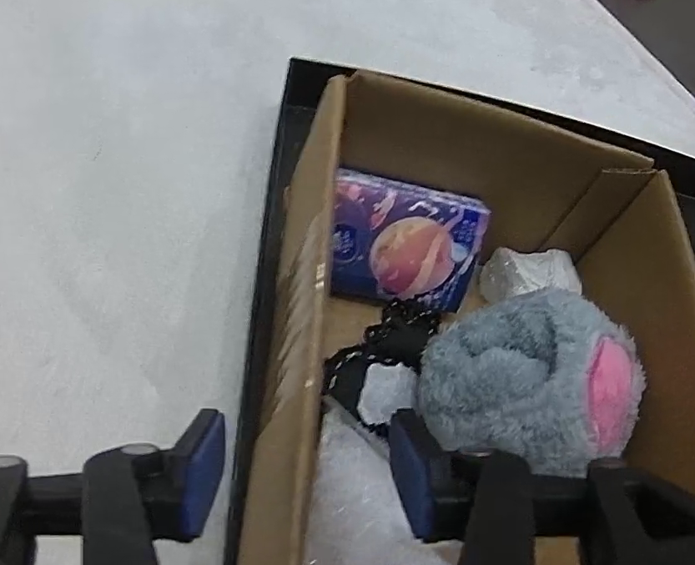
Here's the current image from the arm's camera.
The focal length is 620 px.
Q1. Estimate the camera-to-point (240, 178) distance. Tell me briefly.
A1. That's 33.1 cm.

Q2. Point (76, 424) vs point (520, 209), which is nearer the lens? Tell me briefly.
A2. Point (76, 424) sits closer.

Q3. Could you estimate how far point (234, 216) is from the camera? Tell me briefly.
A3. I'd say 31.5 cm.

